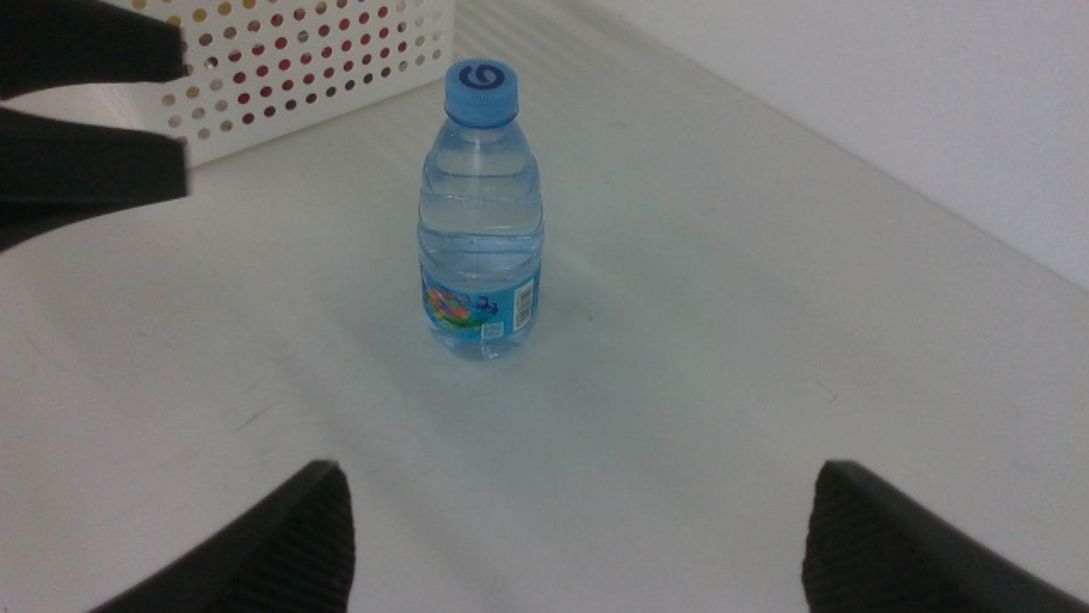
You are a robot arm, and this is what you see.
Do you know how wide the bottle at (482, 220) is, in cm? 5.8 cm
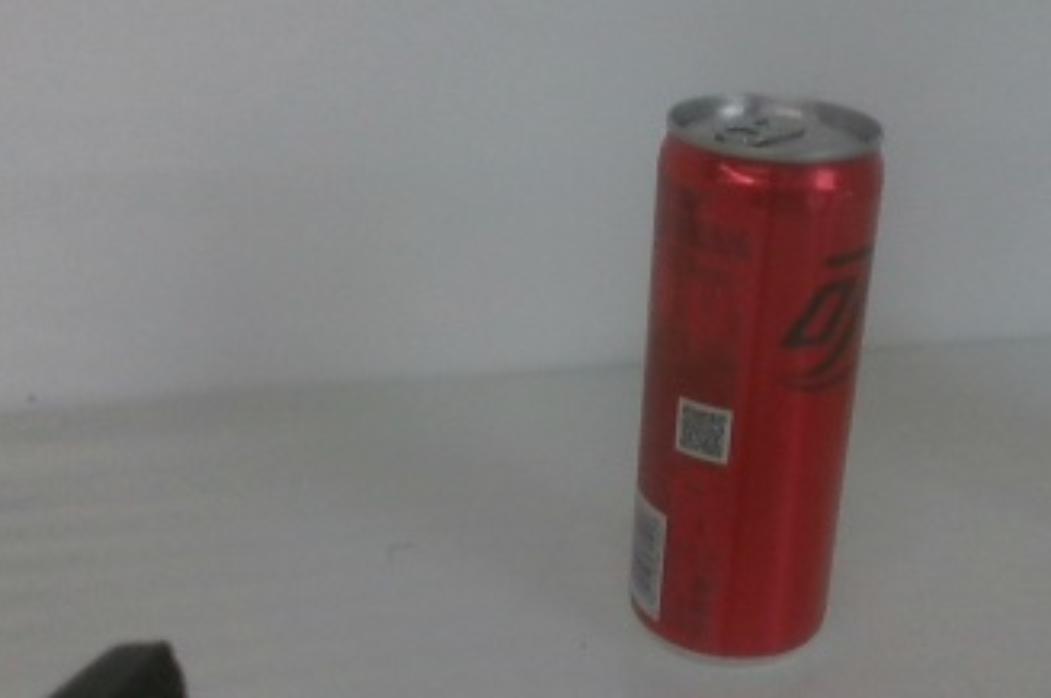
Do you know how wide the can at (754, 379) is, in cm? 5.3 cm
